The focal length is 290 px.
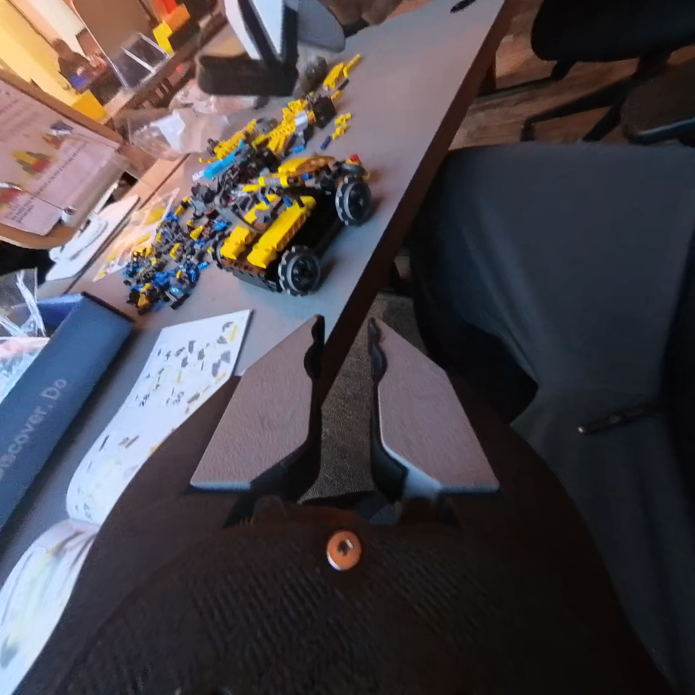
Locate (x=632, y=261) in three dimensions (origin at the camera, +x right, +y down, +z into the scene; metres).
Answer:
(0.205, -0.062, 0.209)

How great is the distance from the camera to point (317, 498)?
302mm

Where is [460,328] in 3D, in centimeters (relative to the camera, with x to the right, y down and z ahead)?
(11.8, -2.0, 30.4)

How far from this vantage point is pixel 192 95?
60.5 cm

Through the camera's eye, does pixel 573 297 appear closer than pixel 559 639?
No

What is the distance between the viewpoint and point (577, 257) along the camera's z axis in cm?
22.8

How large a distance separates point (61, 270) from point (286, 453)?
2.569 feet

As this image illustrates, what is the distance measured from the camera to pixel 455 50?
1.156 ft

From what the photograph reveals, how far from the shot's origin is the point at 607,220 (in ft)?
0.741

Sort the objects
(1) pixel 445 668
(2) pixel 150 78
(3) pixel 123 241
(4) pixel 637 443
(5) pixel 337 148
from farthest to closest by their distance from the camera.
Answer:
(2) pixel 150 78, (3) pixel 123 241, (5) pixel 337 148, (4) pixel 637 443, (1) pixel 445 668

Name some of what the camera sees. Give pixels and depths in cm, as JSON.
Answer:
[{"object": "dark chair", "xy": [601, 37], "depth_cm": 64.1}, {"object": "blue box", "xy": [56, 376], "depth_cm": 27.5}, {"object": "car", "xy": [289, 225], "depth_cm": 23.7}, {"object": "open instruction booklet", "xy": [180, 376], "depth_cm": 26.4}]

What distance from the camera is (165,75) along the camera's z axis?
154.6 centimetres

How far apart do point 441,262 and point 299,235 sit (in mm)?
156

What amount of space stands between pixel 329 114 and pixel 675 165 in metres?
0.376

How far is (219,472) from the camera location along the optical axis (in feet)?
0.217

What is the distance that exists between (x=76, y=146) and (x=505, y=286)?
2.498 ft

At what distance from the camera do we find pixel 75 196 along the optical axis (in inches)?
19.42

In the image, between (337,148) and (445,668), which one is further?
(337,148)
